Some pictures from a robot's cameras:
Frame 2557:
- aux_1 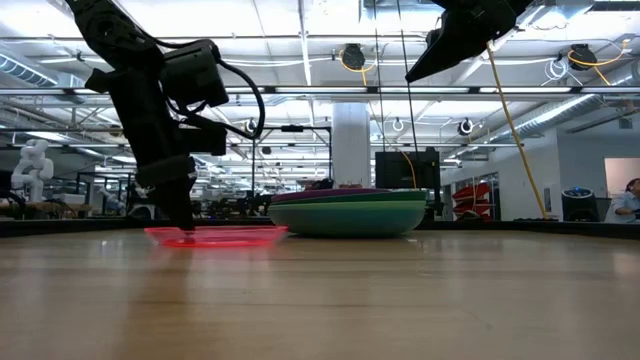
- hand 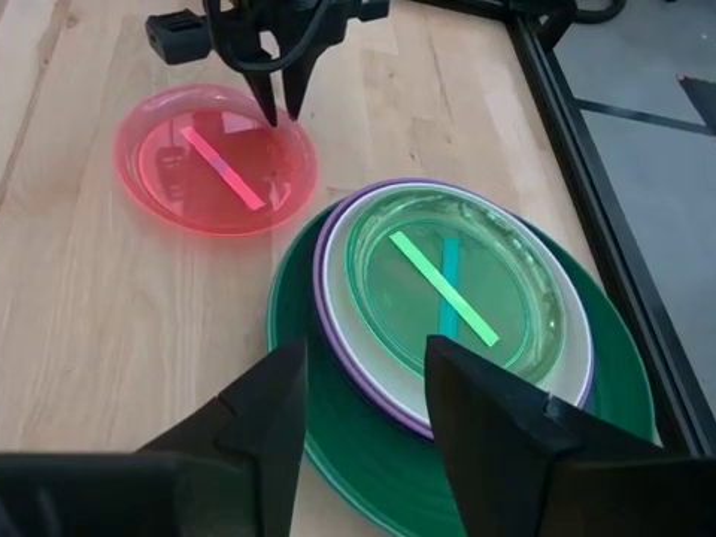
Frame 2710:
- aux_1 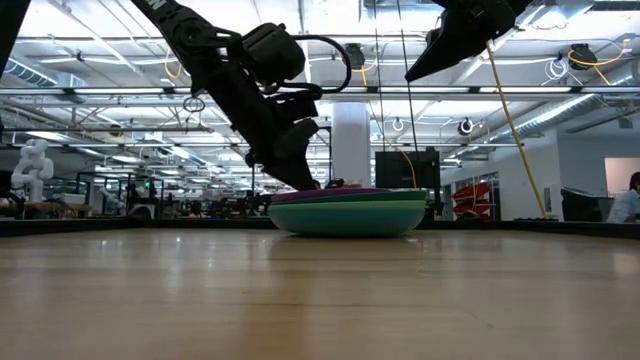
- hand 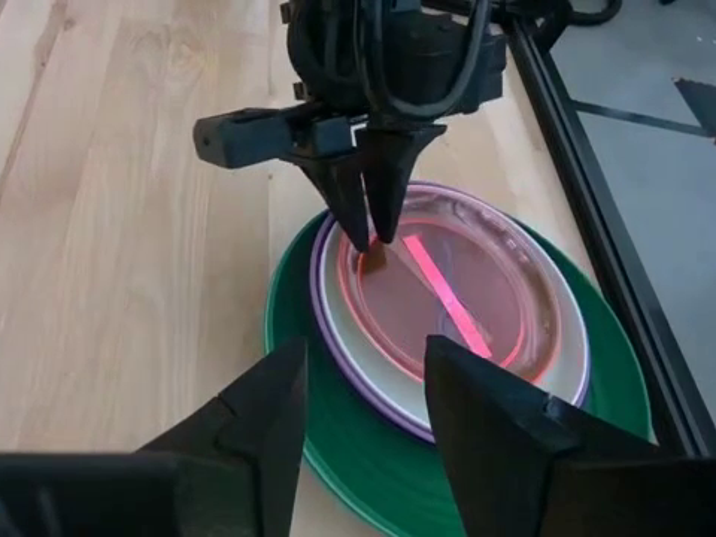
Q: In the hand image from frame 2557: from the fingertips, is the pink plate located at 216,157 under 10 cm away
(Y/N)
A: N.
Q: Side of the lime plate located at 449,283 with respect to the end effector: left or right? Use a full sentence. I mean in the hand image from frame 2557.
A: Horizontally, the lime plate located at 449,283 is offset from the gripper to the right.
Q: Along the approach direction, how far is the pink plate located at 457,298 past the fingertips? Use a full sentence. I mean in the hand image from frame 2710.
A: Projected onto the approach axis, the distance from the fingertips to the pink plate located at 457,298 comes to 19.7 cm.
